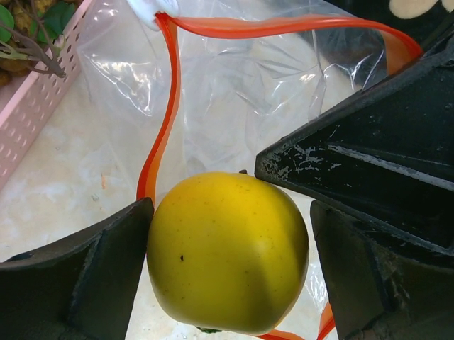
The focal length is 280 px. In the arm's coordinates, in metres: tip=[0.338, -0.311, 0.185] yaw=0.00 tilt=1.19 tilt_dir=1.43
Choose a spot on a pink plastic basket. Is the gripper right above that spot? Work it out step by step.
Pink plastic basket: pixel (27, 110)
Where the gripper would land: (232, 206)
Offset right in the picture ~ -0.142 m
Offset up in the picture ~ 0.086 m
Picture right, in the arm's axes = (cos(yaw), sin(yaw)) = (cos(0.00), sin(0.00)) = (1.000, 0.000)
Picture up, in the arm's axes = (-sin(yaw), cos(yaw)) = (0.000, 1.000)
Move = offset right * picture right + offset up * picture up = -0.142 * (1.000, 0.000) + 0.086 * (0.000, 1.000) = (-0.142, 0.086) m
Goal = tip + move = (0.338, -0.311) + (-0.142, 0.086) = (0.196, -0.225) m
Distance to move = sqrt((-0.142)**2 + 0.086**2) = 0.166 m
Lined up (within 0.02 m)? 0.166 >= 0.02, so no
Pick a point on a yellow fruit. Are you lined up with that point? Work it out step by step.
Yellow fruit: pixel (228, 255)
Where the gripper would land: (232, 206)
Offset right in the picture ~ -0.014 m
Offset up in the picture ~ -0.026 m
Picture right, in the arm's axes = (cos(yaw), sin(yaw)) = (cos(0.00), sin(0.00)) = (1.000, 0.000)
Picture up, in the arm's axes = (-sin(yaw), cos(yaw)) = (0.000, 1.000)
Move = offset right * picture right + offset up * picture up = -0.014 * (1.000, 0.000) + (-0.026) * (0.000, 1.000) = (-0.014, -0.026) m
Goal = tip + move = (0.338, -0.311) + (-0.014, -0.026) = (0.324, -0.337) m
Distance to move = sqrt((-0.014)**2 + (-0.026)**2) = 0.030 m
Lined up (within 0.02 m)? 0.030 >= 0.02, so no
